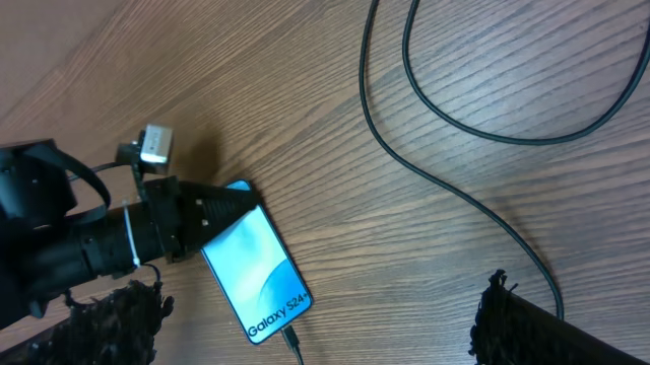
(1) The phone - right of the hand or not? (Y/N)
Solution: N
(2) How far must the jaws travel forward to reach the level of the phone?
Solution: The phone is 20.7 centimeters ahead.
